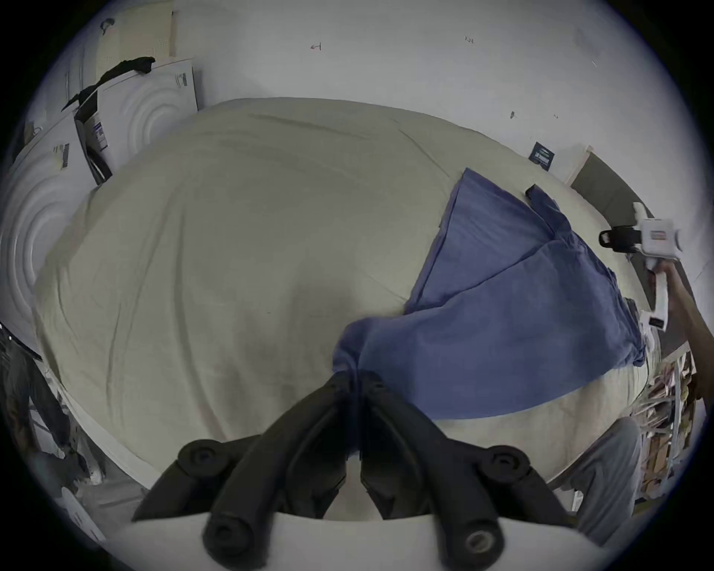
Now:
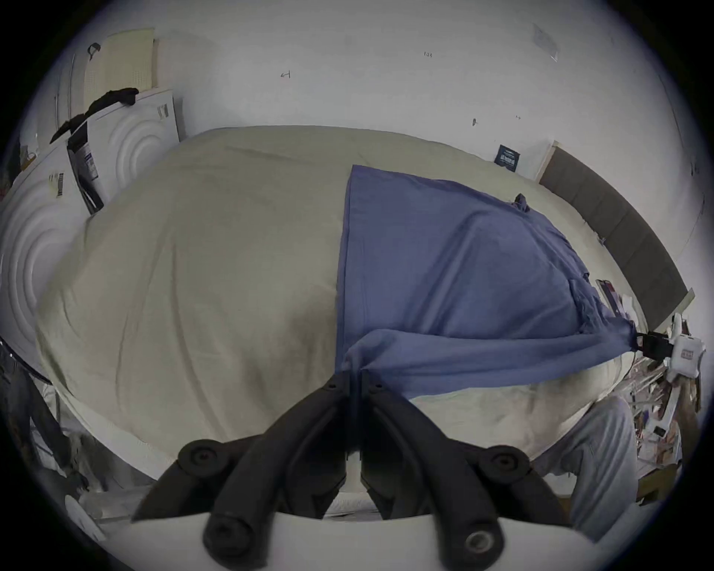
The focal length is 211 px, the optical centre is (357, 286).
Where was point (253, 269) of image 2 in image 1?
[281, 255]
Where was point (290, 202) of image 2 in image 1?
[328, 174]
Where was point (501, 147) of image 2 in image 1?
[537, 145]
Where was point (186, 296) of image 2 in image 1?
[191, 286]
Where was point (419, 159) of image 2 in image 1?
[460, 145]
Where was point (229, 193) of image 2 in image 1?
[251, 160]
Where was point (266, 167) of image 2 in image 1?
[295, 135]
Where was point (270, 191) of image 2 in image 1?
[302, 160]
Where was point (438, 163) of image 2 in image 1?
[480, 152]
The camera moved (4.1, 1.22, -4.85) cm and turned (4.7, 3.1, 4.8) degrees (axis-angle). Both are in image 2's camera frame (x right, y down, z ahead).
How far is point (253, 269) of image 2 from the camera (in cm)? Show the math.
Same point in image 1: (281, 255)
Lens distortion: too large to triangulate
Estimated depth ≈ 21.7 cm
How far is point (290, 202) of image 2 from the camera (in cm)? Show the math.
Same point in image 1: (328, 174)
Lens distortion: too large to triangulate
Estimated depth ≈ 29.9 cm
